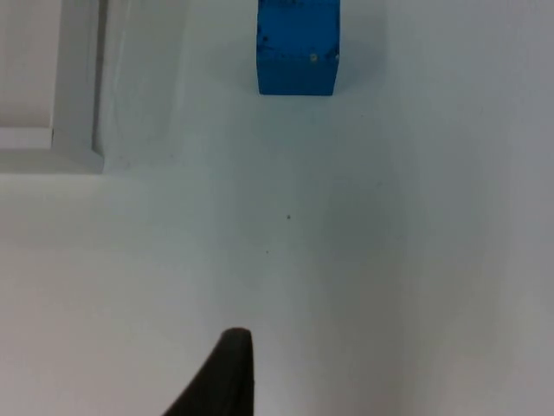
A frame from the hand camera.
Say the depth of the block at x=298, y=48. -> The block at x=298, y=48 sits about 0.318 m away.
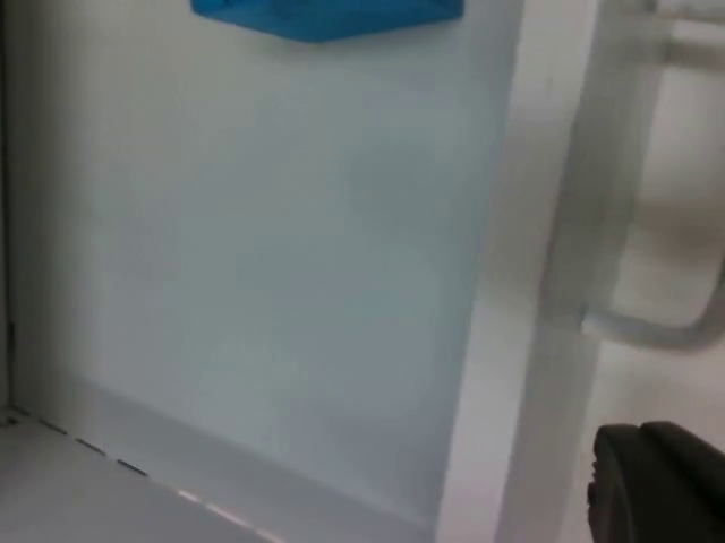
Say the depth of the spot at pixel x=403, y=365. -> The spot at pixel x=403, y=365 sits about 0.223 m away.
